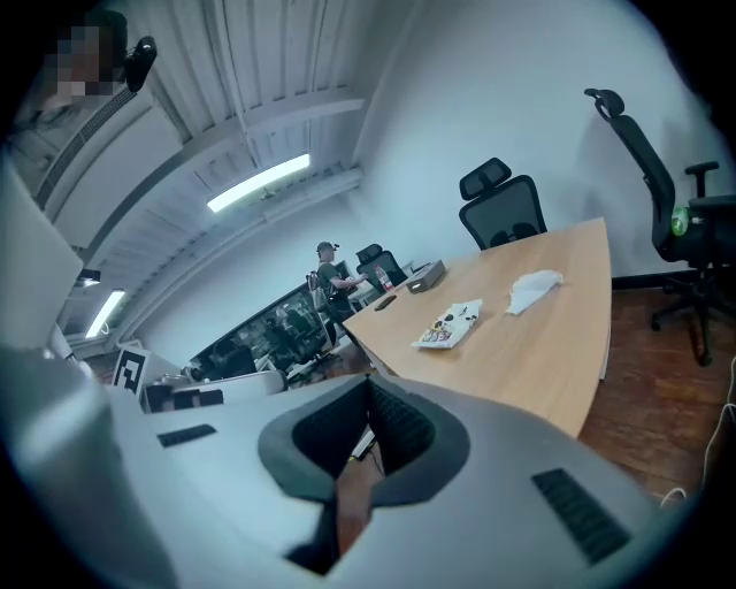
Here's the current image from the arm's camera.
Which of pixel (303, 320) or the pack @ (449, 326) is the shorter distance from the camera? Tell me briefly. Going with the pack @ (449, 326).
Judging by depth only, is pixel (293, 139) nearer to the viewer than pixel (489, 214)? No.
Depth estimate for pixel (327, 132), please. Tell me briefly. Close to 1.931m.
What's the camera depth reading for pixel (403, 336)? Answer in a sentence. Pixel (403, 336) sits about 0.522m away.
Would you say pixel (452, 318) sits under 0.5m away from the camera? Yes.
